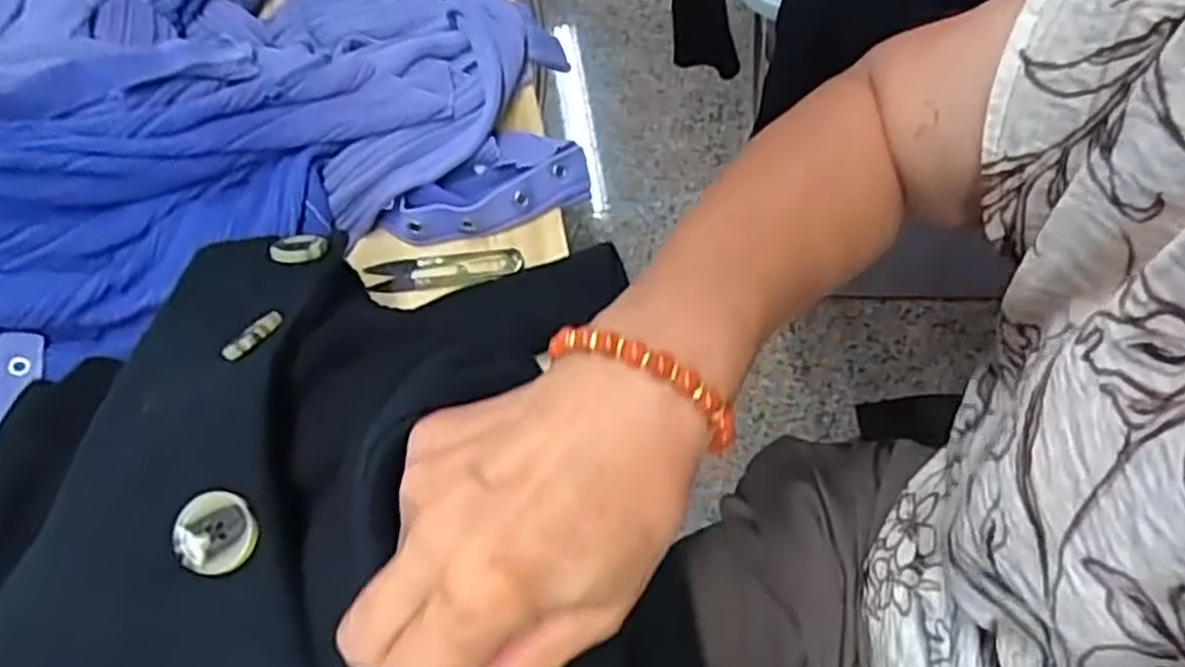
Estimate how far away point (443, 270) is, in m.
0.505
